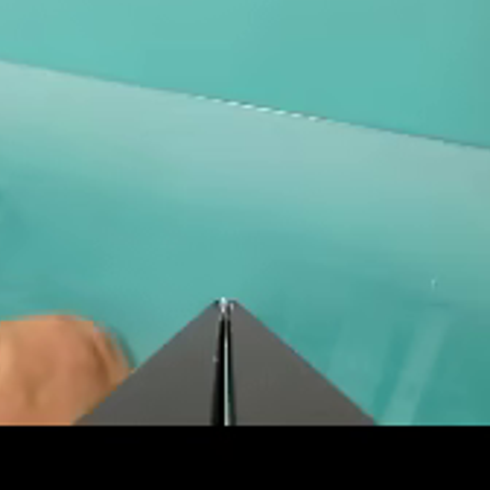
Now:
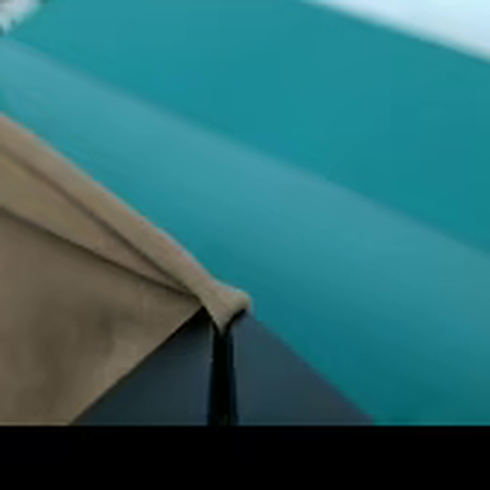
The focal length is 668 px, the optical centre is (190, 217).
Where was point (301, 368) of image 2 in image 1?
on the gripper
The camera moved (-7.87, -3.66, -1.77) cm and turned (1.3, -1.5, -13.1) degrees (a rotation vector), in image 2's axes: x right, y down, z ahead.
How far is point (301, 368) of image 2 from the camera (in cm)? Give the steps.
Match in image 1: it moves with the camera, so can't triangulate
Depth ~ 12.5 cm
